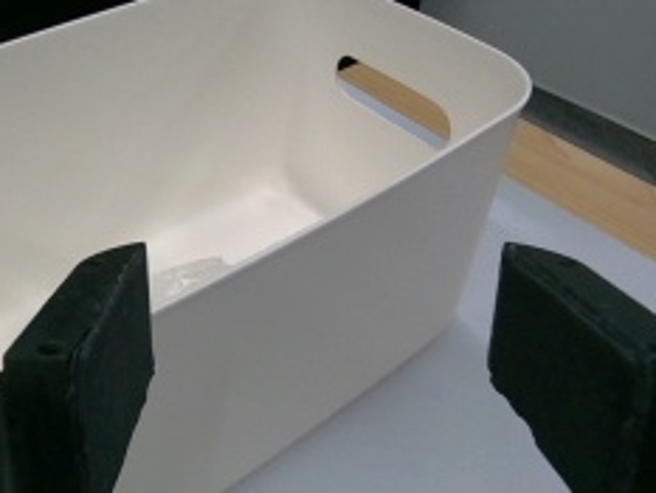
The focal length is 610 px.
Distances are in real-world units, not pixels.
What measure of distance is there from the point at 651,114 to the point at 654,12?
0.218m

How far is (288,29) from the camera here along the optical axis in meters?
0.345

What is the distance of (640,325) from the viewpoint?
0.076 meters

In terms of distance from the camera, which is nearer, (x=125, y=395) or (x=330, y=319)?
(x=125, y=395)

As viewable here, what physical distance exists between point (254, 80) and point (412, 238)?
0.177 m

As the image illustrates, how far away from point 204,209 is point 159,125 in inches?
2.65

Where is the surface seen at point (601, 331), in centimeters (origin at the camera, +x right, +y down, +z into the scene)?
(3.2, 1.0, 7.7)

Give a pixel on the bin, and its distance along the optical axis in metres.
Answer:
(139, 150), 0.340 metres

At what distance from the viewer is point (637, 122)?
4.681ft

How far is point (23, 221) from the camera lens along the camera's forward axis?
0.313m

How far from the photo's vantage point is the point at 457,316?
350mm

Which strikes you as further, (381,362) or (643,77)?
(643,77)

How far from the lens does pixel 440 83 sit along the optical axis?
29.1 centimetres

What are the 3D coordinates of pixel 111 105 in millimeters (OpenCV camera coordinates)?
(-114, -74, 313)

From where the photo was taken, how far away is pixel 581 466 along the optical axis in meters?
0.081

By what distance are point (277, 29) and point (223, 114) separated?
58 mm

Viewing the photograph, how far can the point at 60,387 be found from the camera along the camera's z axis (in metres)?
0.065

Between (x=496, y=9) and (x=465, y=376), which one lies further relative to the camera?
(x=496, y=9)
